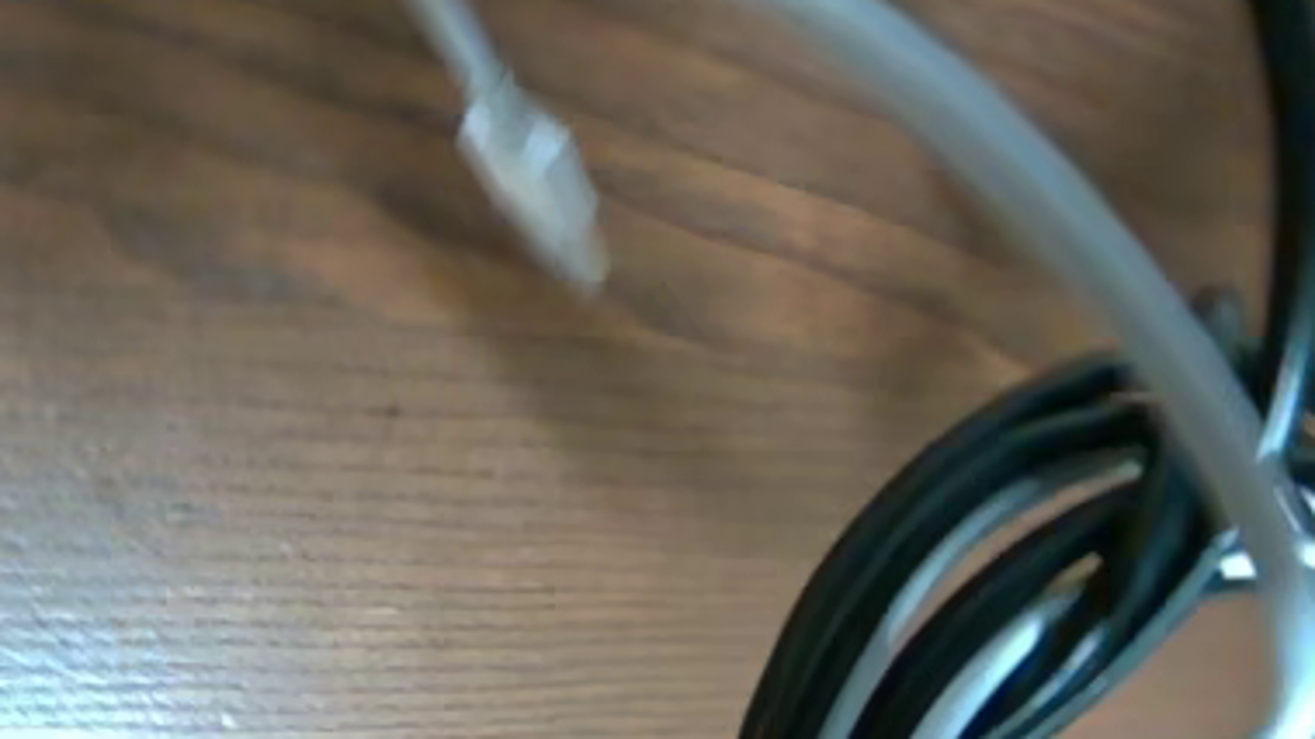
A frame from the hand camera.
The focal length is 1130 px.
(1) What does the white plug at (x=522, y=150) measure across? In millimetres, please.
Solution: 17 mm
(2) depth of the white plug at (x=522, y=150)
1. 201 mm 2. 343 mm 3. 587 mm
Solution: 1. 201 mm
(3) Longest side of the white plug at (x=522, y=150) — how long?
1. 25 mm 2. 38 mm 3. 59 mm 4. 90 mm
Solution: 2. 38 mm
